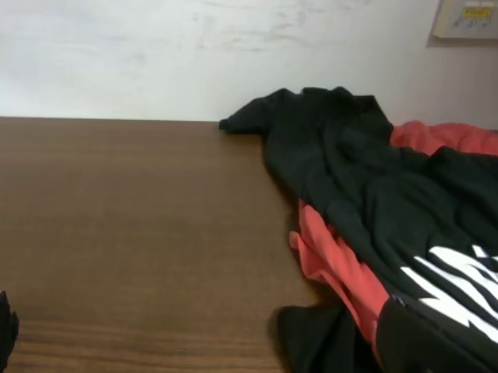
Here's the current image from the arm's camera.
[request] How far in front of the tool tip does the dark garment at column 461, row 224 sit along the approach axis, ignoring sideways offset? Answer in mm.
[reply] 224 mm.
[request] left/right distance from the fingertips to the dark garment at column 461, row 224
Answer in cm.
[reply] 23.4 cm right.
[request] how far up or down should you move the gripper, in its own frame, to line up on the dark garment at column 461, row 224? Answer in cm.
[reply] 11.7 cm down.
